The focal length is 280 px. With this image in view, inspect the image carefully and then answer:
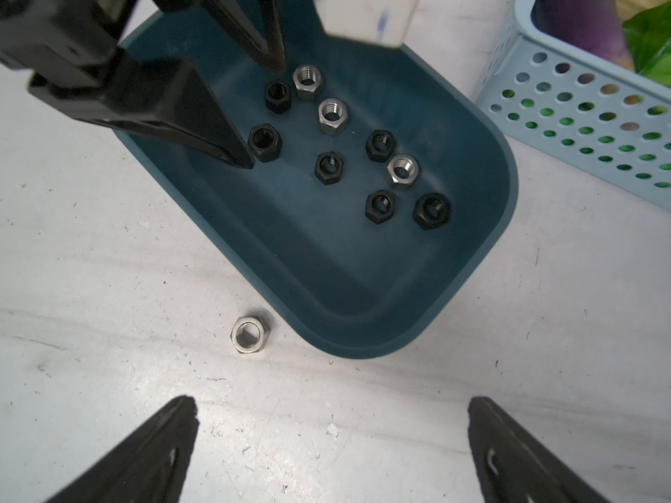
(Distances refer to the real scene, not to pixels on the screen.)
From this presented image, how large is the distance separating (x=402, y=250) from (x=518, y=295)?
0.314ft

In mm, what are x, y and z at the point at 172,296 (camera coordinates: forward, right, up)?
(211, -123, -31)

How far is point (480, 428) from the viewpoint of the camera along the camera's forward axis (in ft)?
0.302

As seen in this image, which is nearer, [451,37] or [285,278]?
[285,278]

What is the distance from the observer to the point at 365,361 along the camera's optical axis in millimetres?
207

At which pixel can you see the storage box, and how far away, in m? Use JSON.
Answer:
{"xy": [375, 278], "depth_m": 0.217}

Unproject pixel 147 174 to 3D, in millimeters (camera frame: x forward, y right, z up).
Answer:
(229, -154, 59)

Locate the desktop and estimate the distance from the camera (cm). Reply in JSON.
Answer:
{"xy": [71, 260], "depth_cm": 21.3}

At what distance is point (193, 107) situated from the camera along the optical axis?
130 millimetres

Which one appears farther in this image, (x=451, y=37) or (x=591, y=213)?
(x=451, y=37)

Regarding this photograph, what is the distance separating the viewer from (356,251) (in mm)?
221

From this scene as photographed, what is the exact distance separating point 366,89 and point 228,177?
0.429ft

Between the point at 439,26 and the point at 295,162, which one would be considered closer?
the point at 295,162

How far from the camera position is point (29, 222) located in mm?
218

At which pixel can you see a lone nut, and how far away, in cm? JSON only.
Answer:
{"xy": [249, 334], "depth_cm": 20.7}

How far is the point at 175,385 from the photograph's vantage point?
20.0 centimetres

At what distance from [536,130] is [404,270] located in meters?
0.148

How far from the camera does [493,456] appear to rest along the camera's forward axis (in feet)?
0.278

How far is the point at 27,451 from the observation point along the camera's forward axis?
18.9cm

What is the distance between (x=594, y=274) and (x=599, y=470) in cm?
13.0
